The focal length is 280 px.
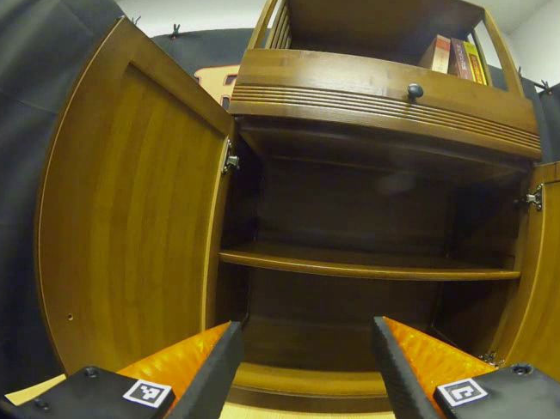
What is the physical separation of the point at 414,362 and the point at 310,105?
39.1 centimetres

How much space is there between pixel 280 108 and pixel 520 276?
1.763ft

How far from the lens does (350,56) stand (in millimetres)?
392

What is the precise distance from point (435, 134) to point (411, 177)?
363mm

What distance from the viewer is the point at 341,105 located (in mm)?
382

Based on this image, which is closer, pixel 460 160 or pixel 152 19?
pixel 460 160

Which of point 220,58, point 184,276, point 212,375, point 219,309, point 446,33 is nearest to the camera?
point 212,375

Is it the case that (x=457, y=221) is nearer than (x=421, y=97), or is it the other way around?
(x=421, y=97)

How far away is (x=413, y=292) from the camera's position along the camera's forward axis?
720 mm

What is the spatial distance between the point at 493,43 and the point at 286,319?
1.027m

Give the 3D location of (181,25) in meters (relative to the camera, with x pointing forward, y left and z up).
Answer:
(1.039, 0.532, 1.052)

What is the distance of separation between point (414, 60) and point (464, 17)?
0.925 ft

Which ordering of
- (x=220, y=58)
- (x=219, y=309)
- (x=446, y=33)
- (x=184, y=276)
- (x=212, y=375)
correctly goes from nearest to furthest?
(x=212, y=375) < (x=184, y=276) < (x=219, y=309) < (x=446, y=33) < (x=220, y=58)

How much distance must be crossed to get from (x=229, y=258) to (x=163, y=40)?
1.303 metres

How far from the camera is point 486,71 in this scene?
0.471m

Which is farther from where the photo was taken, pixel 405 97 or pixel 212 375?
pixel 405 97

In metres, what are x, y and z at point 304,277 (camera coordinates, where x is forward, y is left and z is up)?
(0.741, -0.064, -0.216)

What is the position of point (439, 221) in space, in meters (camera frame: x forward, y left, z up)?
(0.696, -0.455, -0.041)

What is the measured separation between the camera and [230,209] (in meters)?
0.456

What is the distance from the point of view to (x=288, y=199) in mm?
723

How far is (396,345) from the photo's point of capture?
10.5 cm

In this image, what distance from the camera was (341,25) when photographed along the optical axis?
2.245 ft

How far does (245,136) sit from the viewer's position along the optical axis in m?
0.468
